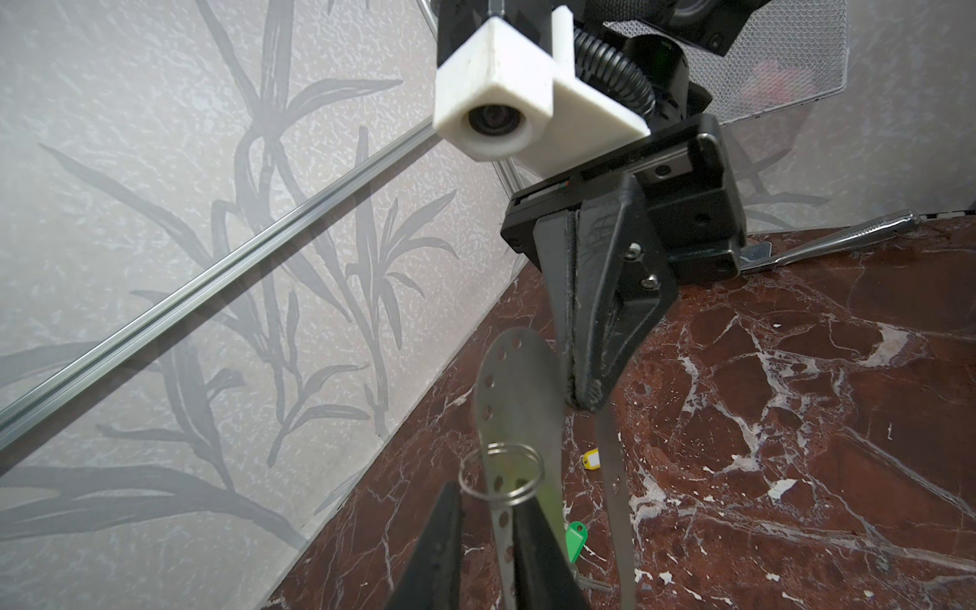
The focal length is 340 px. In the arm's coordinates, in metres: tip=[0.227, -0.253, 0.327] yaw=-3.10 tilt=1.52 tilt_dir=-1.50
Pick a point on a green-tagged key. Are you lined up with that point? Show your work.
Green-tagged key: at (577, 532)
Where the gripper would land if it went straight down: (493, 513)
Gap right in the picture ~ -0.053 m (as if seen from straight overhead; perspective puts the point's pixel right of the landing spot)
Gap up in the picture ~ 0.152 m (as if seen from straight overhead; perspective puts the point's pixel below the landing spot)
Picture right, in the arm's axes = (cos(yaw), sin(yaw)) = (cos(-3.10), sin(-3.10)) = (-0.999, -0.042)
Picture up, in the arm's axes = (-sin(yaw), cos(yaw)) = (0.042, -0.999)
Move = gap right * picture right + gap up * picture up = -0.053 * (-0.999, -0.042) + 0.152 * (0.042, -0.999) = (0.059, -0.150) m
Target = tip + move = (0.227, -0.253) + (0.059, -0.150) = (0.286, -0.403) m
Length of the move = sqrt(0.059**2 + (-0.150)**2) = 0.161 m
Lined up (within 0.02 m)? 0.161 >= 0.02, so no
